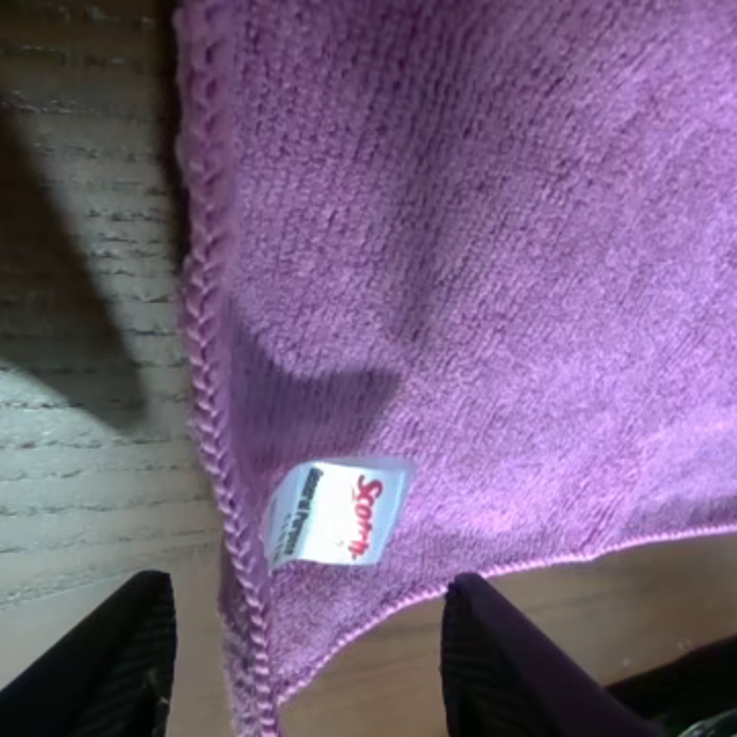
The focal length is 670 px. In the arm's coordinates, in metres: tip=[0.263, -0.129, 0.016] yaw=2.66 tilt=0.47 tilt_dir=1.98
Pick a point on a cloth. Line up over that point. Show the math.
Cloth: at (572, 256)
Spot straight below the gripper: (245, 483)
Gap right in the picture ≈ 0.056 m
Gap up in the picture ≈ 0.031 m
Picture right, in the arm's axes = (cos(yaw), sin(yaw)) = (cos(2.66), sin(2.66)) = (-0.886, 0.463)
Picture up, in the arm's axes = (-sin(yaw), cos(yaw)) = (-0.463, -0.886)
Move = gap right · picture right + gap up · picture up = 0.056 · (-0.886, 0.463) + 0.031 · (-0.463, -0.886) = (-0.064, -0.002) m
Goal = tip + move = (0.263, -0.129) + (-0.064, -0.002) = (0.199, -0.131) m
Length of the move = √((-0.064)² + (-0.002)²) = 0.064 m
Already lined up (within 0.02 m)? 0.064 ≥ 0.02, so no
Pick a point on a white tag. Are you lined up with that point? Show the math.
White tag: at (334, 504)
Spot straight below the gripper: (245, 483)
Gap right in the picture ≈ 0.017 m
Gap up in the picture ≈ -0.016 m
Picture right, in the arm's axes = (cos(yaw), sin(yaw)) = (cos(2.66), sin(2.66)) = (-0.886, 0.463)
Picture up, in the arm's axes = (-sin(yaw), cos(yaw)) = (-0.463, -0.886)
Move = gap right · picture right + gap up · picture up = 0.017 · (-0.886, 0.463) + (-0.016) · (-0.463, -0.886) = (-0.008, 0.022) m
Goal = tip + move = (0.263, -0.129) + (-0.008, 0.022) = (0.255, -0.107) m
Length of the move = √((-0.008)² + 0.022²) = 0.023 m
Lined up (within 0.02 m)? 0.023 ≥ 0.02, so no
